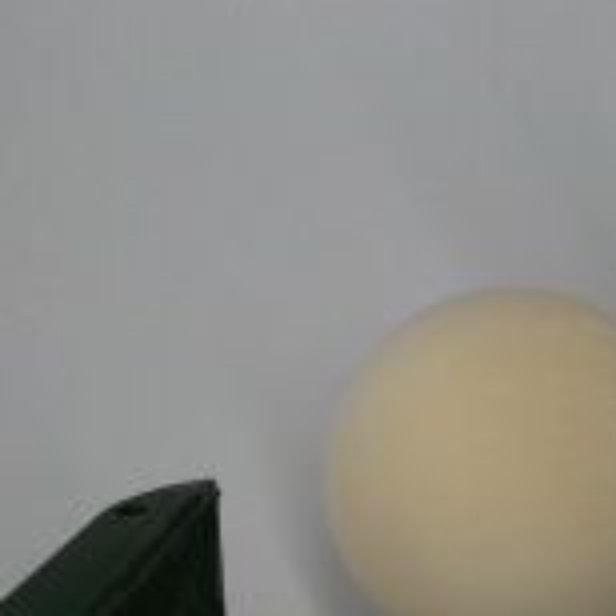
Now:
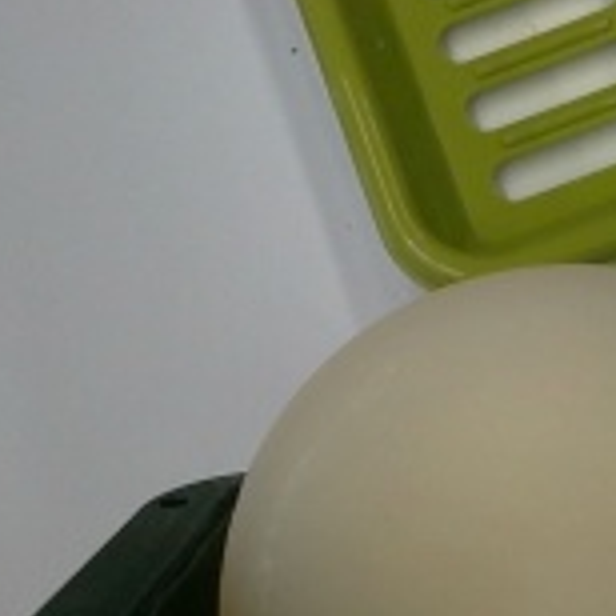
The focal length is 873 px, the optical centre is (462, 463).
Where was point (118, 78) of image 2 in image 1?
out of view
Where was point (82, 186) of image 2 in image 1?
out of view
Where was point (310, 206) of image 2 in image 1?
out of view
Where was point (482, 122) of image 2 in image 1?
out of view
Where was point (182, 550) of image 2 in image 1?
on the gripper
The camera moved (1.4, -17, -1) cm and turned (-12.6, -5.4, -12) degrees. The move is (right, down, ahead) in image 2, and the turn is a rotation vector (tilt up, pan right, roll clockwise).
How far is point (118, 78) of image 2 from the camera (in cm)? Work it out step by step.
In image 1: out of view, so can't triangulate
Depth by eye ≈ 21.2 cm
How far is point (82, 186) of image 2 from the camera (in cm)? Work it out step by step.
In image 1: out of view, so can't triangulate
Depth by eye ≈ 21.0 cm
